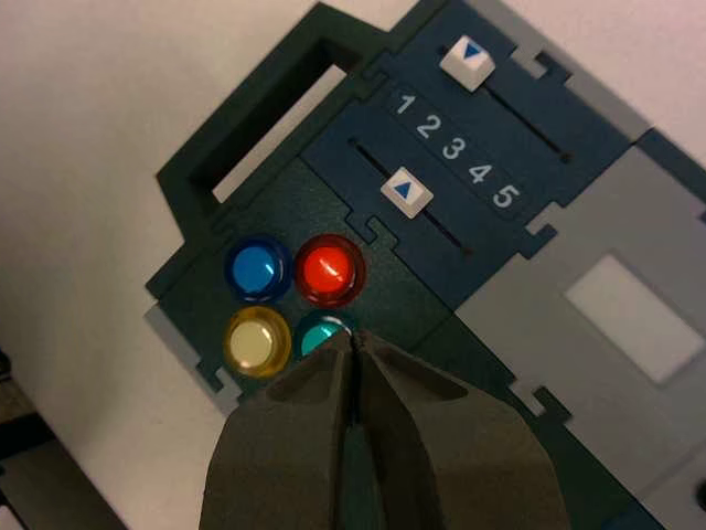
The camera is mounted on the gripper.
slider position in the image = (405, 193)
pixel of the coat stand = Not in this picture
sensor-to-point (180, 67) distance = 12.6 inches
measured depth of the handle located at (269, 123) = 9.4 inches
